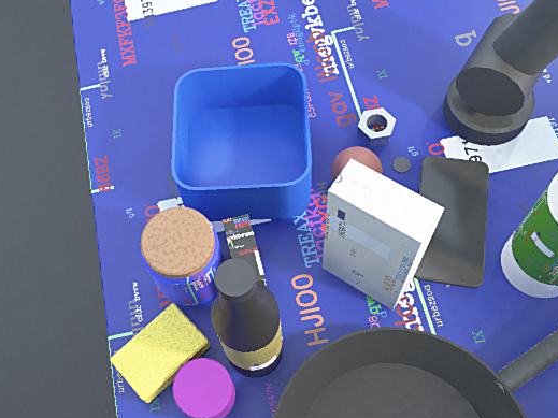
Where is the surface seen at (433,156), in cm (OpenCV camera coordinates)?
(17.7, -6.1, 78.7)

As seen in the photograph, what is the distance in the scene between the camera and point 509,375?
0.642m

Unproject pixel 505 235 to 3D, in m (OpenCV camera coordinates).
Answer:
(0.245, 0.029, 0.751)

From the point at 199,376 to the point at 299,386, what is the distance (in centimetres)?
9.9

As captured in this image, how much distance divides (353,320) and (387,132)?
22.5 centimetres

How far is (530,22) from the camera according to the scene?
0.644 m

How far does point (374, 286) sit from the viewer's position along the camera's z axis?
2.266 feet

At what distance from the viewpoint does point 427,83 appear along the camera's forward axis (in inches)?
33.05

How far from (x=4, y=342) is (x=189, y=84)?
923 millimetres

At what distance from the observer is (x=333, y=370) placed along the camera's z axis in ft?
2.222

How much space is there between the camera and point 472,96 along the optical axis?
29.18 inches

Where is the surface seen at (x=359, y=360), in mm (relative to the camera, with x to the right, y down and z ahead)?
(81, 154, 684)

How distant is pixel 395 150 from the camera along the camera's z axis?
2.626ft

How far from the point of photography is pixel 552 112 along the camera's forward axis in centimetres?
81.5

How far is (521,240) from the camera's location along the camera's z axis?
0.670 m

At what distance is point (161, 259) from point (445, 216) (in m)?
0.320
